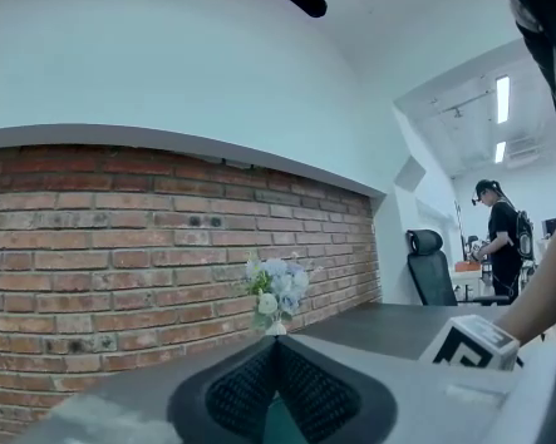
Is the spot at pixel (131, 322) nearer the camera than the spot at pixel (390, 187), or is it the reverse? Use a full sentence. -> Of the spot at pixel (131, 322) and the spot at pixel (390, 187), the camera is closer to the spot at pixel (131, 322).
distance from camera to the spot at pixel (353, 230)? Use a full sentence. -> In camera coordinates, the spot at pixel (353, 230) has a depth of 1067 millimetres.
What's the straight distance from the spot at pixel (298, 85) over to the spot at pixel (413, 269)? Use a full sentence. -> Going straight from the spot at pixel (298, 85) to the spot at pixel (413, 269) covers 1154 millimetres.
